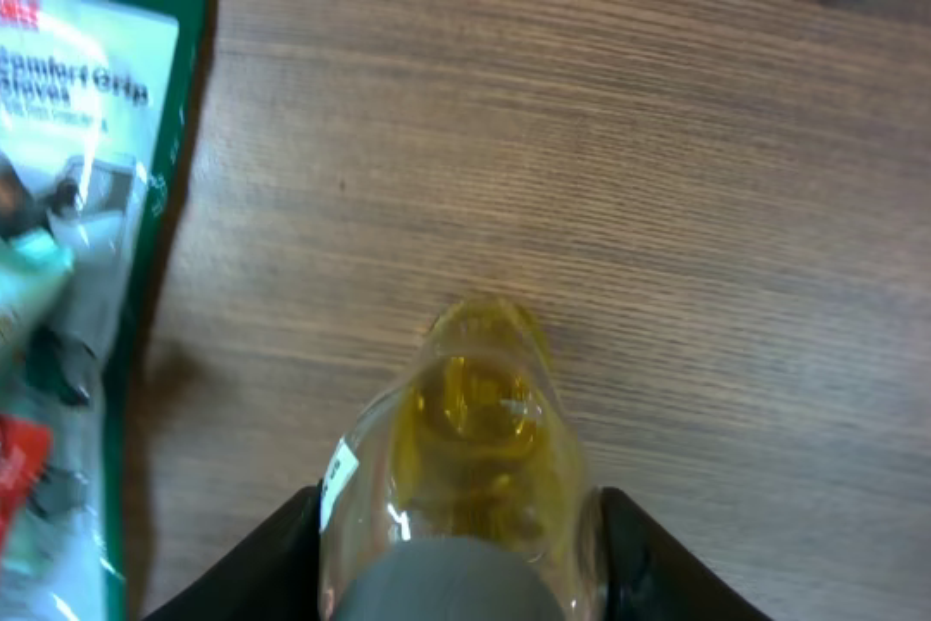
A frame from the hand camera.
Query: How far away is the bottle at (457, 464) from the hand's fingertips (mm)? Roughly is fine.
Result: Approx. 21 millimetres
